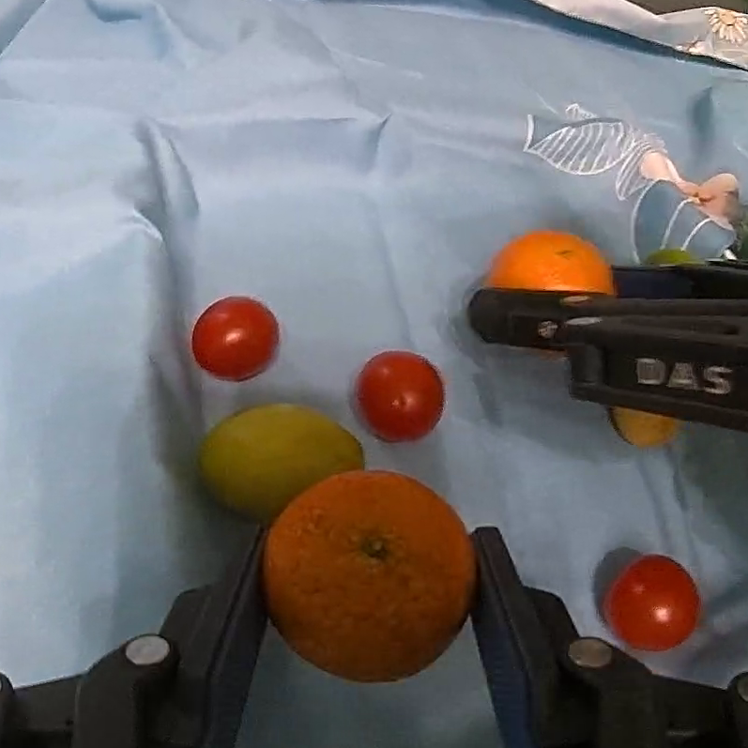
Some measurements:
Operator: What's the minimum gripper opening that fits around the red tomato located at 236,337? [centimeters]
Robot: 3 centimeters.
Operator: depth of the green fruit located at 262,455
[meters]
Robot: 0.15 meters.
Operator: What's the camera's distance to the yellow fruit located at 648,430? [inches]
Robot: 8 inches.
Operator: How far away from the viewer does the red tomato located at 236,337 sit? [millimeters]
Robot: 178 millimeters.
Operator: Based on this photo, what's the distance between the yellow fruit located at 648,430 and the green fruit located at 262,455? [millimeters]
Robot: 143 millimeters.
